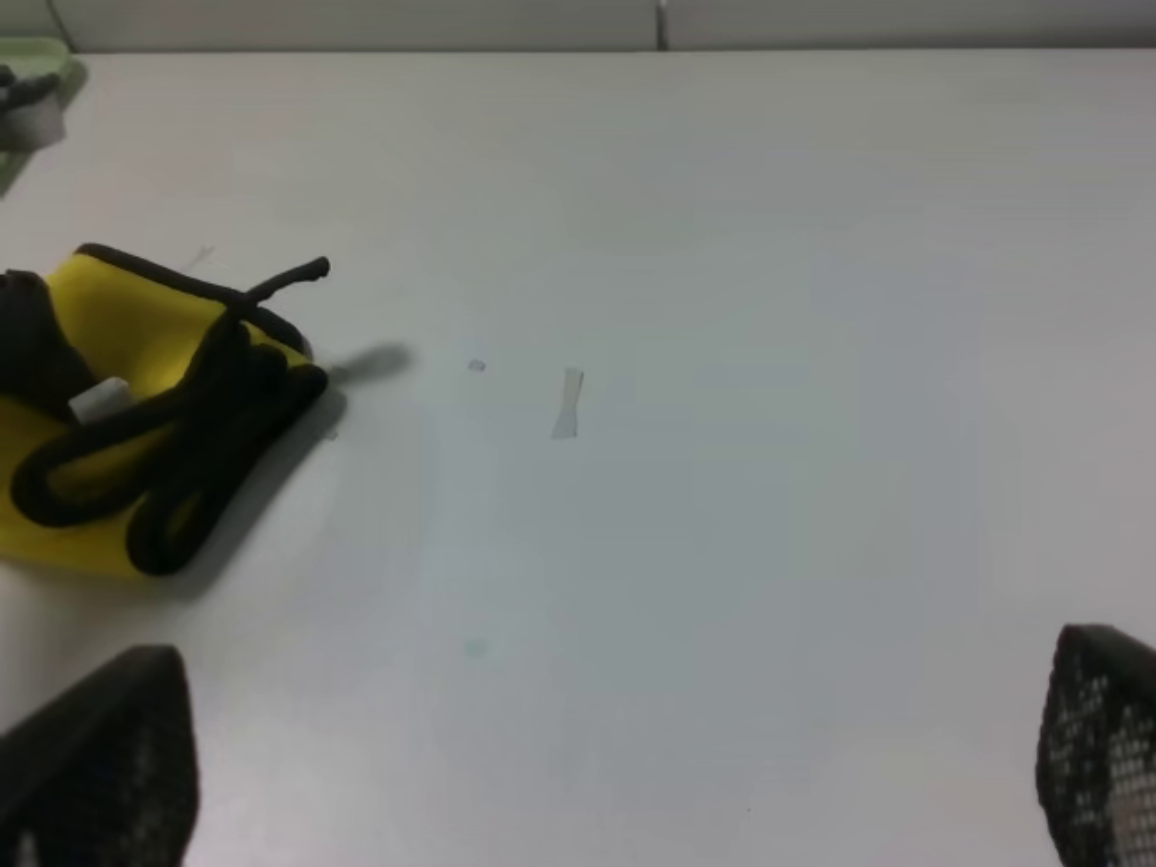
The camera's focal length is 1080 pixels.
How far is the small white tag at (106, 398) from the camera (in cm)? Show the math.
Physical size ≈ 2.0 cm
Edges: (74, 415), (127, 388)
Size in the image = √((127 - 74)² + (415 - 388)²) = 59 px
Depth = focal length · physical size / size in the image = 1080 · 2.0 / 59 = 36.6 cm
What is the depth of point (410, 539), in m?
0.407
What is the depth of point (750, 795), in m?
0.334
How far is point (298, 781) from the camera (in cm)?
35.3
